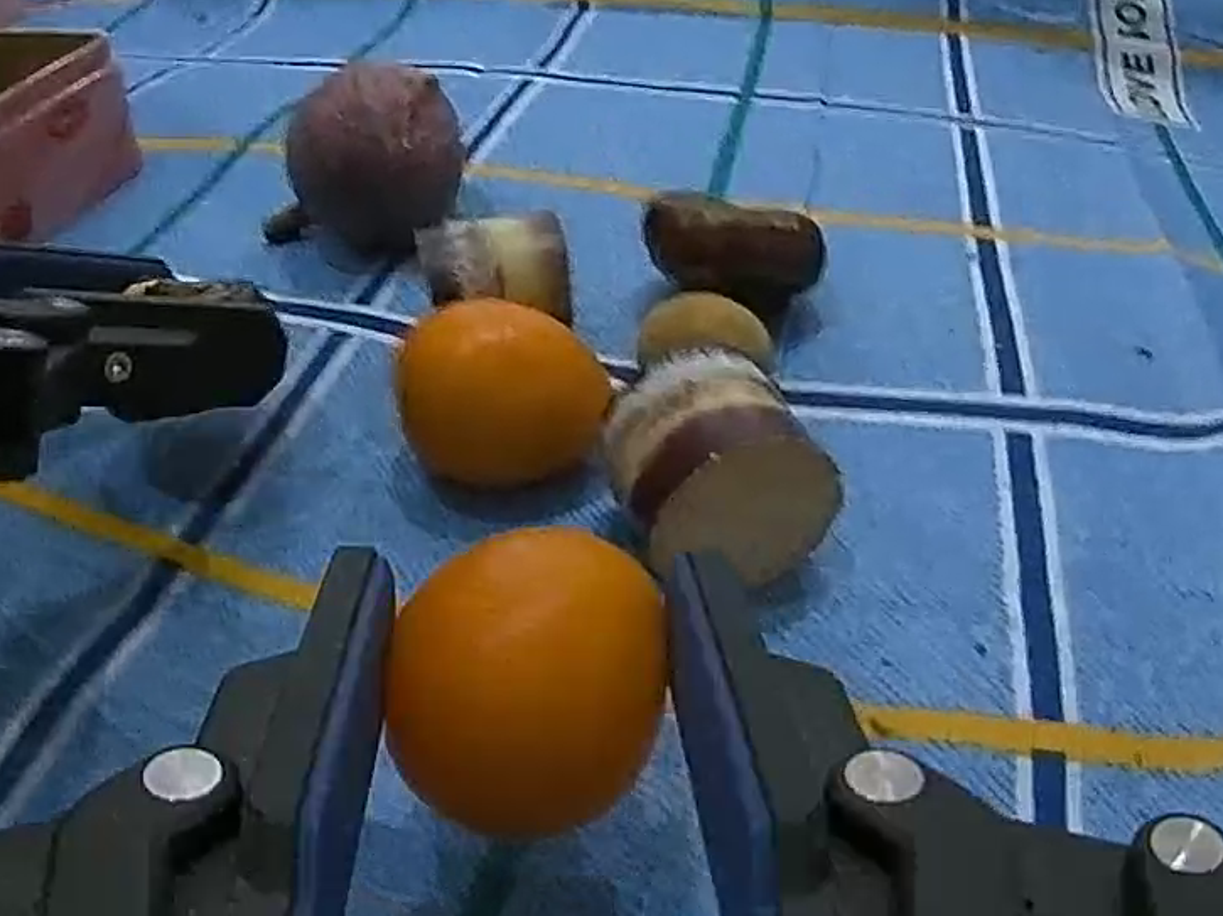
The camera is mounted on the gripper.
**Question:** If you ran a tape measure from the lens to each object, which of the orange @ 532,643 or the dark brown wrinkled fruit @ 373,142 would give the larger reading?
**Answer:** The dark brown wrinkled fruit.

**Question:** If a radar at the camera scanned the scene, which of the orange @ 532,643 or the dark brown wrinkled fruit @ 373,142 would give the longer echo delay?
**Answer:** The dark brown wrinkled fruit.

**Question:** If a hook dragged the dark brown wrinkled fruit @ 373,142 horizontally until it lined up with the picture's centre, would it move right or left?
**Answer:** Right.

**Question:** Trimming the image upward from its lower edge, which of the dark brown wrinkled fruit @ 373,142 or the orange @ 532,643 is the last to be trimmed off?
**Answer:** The dark brown wrinkled fruit.

